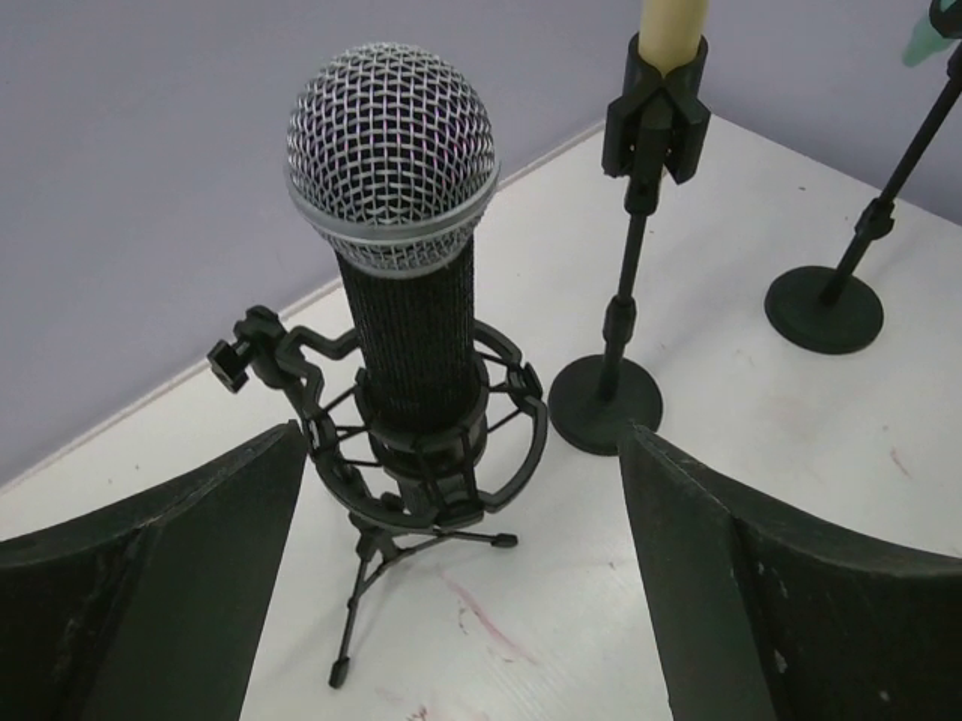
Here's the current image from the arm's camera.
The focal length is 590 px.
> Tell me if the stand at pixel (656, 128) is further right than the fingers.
Yes.
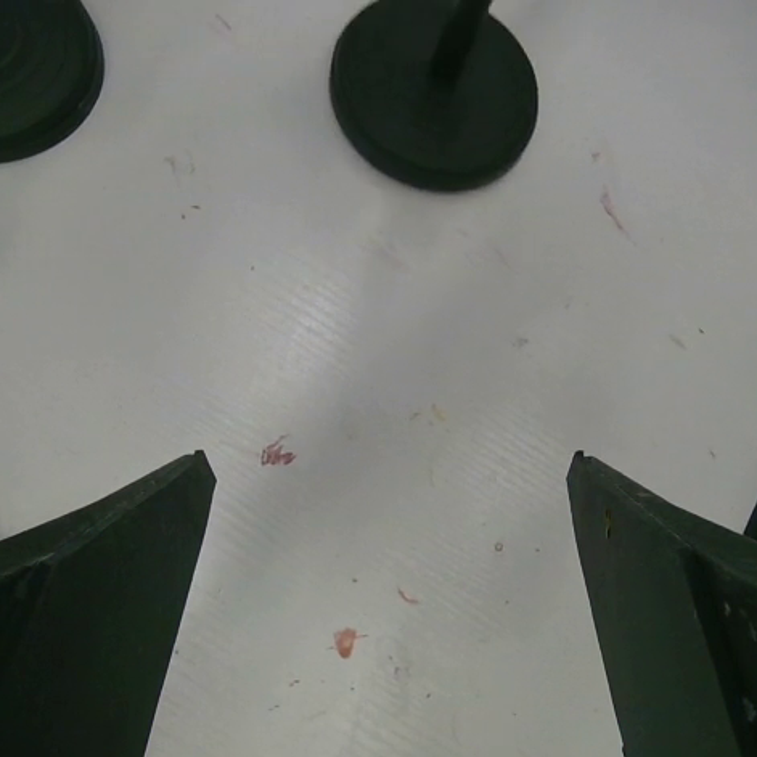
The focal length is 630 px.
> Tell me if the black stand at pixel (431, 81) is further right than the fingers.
Yes.
